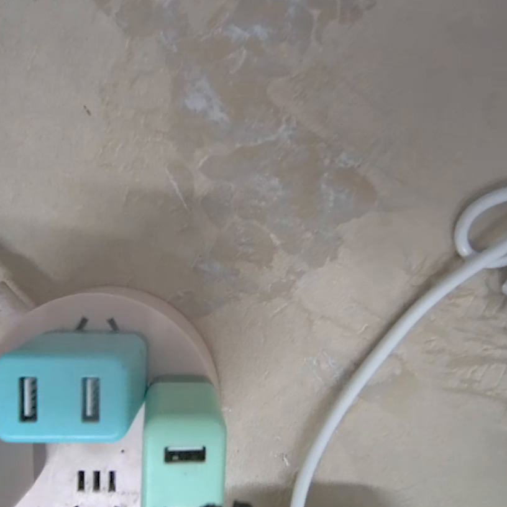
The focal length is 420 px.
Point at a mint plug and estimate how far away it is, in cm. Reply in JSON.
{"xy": [182, 439], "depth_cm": 12.9}
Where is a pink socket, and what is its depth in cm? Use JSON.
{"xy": [97, 501], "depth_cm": 17.4}
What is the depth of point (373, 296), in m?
0.202
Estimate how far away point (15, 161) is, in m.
0.190
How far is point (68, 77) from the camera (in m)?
0.188
